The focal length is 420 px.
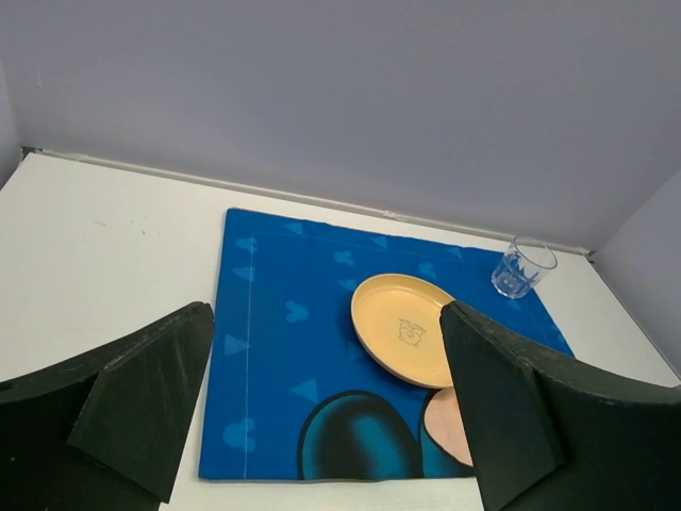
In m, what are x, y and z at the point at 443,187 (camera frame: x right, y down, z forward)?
(0.192, -0.142, 0.801)

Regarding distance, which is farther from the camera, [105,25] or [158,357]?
[105,25]

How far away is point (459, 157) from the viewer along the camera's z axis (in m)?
0.756

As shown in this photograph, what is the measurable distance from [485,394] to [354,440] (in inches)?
15.09

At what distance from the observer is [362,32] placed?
58.7 centimetres

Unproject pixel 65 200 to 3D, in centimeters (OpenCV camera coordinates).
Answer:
(-38.3, -8.4, 56.8)

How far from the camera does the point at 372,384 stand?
512 millimetres

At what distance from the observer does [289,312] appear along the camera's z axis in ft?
1.809

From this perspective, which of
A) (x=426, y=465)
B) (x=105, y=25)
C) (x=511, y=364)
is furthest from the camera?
(x=105, y=25)

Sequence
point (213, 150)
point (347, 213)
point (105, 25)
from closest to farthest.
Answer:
point (105, 25), point (213, 150), point (347, 213)

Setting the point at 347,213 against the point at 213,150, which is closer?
the point at 213,150

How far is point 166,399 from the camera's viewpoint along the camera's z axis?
11.2cm

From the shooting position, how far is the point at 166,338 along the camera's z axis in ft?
0.369

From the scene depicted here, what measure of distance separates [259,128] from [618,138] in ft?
2.164

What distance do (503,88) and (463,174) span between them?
0.164m

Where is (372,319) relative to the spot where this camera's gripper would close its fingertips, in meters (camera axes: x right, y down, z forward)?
(0.047, 0.065, 0.434)

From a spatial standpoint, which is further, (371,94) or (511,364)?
(371,94)

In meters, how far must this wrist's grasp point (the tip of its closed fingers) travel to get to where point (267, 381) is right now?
0.351

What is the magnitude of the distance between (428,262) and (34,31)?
25.81 inches

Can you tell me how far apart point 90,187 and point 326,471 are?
50.9cm

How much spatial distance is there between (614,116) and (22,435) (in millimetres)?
906

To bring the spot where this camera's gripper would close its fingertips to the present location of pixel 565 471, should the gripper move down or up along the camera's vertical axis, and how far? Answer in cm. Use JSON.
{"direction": "down", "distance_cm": 1.9}

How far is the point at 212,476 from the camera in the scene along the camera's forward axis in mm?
380

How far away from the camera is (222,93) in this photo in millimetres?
623

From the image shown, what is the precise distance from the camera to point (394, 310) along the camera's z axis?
610 mm

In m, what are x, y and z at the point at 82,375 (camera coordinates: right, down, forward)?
(-0.052, 0.023, 0.082)

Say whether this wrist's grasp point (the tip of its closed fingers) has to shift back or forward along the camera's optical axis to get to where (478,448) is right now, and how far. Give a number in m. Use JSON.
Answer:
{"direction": "back", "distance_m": 0.035}
